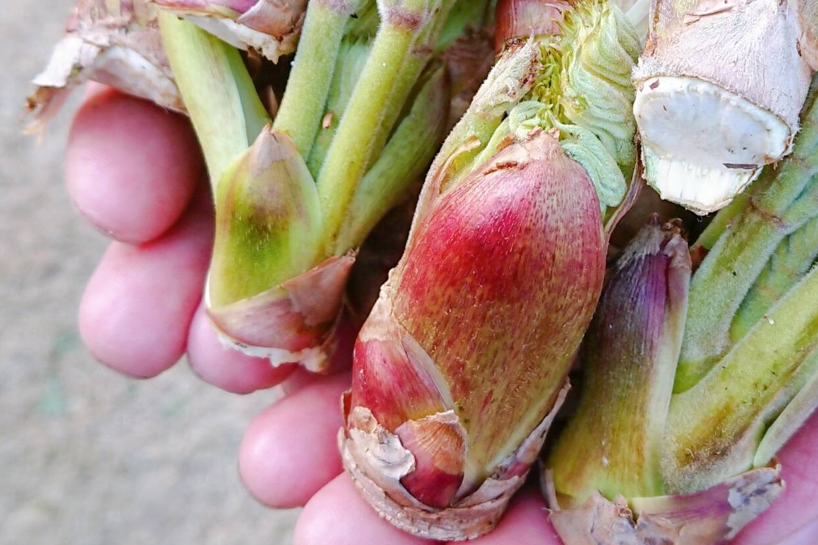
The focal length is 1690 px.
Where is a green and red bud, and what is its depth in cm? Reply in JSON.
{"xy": [495, 282], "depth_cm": 21.9}
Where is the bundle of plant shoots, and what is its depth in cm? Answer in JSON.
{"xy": [610, 38], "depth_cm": 22.1}
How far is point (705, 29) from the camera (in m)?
0.212
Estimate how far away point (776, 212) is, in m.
0.231
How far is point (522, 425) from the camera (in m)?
0.232
